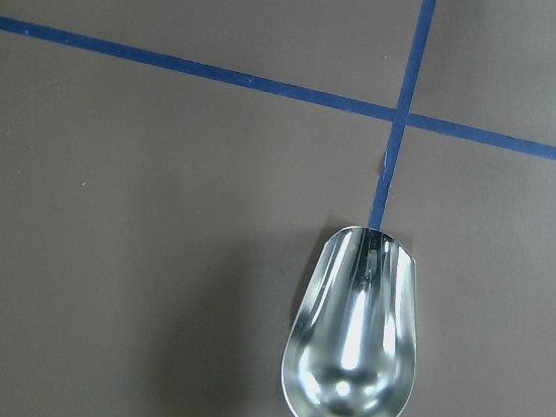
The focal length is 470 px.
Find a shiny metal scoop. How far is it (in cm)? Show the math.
Pixel: (349, 355)
Endpoints: (294, 324), (414, 324)
Size in pixels = 414 - 294 = 120 px
Real size ≈ 9.1 cm
Depth = focal length · real size / size in pixels = 470 · 9.1 / 120 = 35.6 cm
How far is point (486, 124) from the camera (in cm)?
36.0
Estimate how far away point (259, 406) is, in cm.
37.1
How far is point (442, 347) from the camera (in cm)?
37.3
